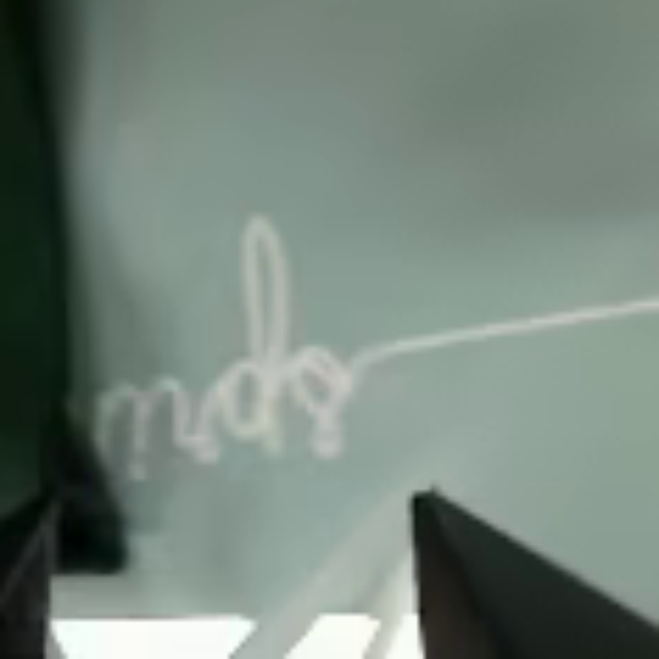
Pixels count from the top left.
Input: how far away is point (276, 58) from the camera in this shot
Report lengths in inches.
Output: 8.1 in
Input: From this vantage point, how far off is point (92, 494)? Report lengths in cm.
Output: 27.1 cm
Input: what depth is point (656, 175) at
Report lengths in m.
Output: 0.184 m
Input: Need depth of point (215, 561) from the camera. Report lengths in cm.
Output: 26.1 cm
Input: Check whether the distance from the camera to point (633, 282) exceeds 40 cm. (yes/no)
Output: no
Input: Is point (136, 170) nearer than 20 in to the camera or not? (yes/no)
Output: yes
